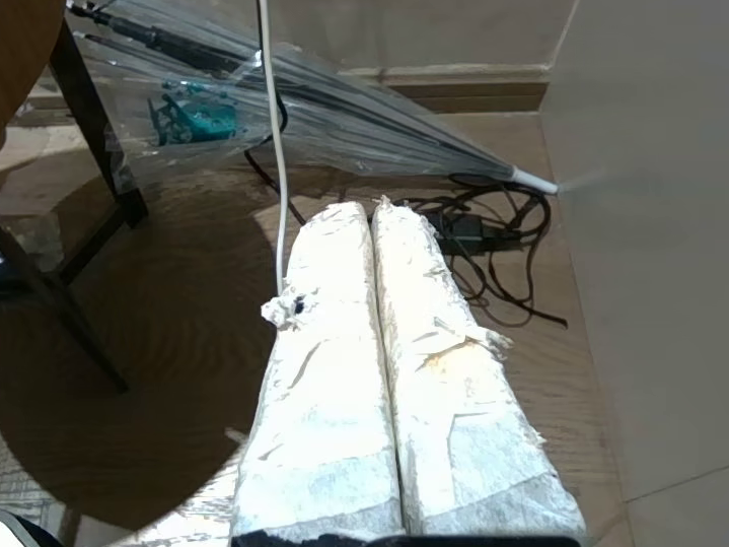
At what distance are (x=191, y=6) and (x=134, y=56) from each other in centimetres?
8.8

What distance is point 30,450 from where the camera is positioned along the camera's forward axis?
0.685 meters

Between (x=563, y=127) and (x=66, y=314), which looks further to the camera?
(x=563, y=127)

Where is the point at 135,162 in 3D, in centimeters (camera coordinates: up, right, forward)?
(12.7, -26.6, 72.8)

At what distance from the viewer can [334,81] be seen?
789 millimetres

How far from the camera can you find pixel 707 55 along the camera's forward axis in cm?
51.6

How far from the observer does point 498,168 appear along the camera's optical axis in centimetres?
84.8

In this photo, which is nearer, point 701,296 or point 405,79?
point 701,296

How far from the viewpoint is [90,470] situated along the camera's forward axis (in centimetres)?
68.0

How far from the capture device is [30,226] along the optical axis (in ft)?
2.645

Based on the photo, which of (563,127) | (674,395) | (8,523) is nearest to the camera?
(8,523)

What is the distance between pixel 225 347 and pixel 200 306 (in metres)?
0.062

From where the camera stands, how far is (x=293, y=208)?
84.1 centimetres

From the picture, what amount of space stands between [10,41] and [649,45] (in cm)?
52.7

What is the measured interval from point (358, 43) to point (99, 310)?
45.6cm

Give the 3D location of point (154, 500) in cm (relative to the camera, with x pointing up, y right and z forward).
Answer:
(-24.0, -22.3, 67.0)

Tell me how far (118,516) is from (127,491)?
0.083ft

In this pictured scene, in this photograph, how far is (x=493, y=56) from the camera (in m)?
0.840

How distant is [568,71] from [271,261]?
427 mm

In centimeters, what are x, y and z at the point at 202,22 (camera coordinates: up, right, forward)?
(29.0, -19.0, 73.6)

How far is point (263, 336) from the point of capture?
761mm

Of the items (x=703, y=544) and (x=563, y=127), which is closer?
(x=703, y=544)

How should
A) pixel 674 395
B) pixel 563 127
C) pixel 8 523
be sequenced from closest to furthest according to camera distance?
pixel 8 523 → pixel 674 395 → pixel 563 127
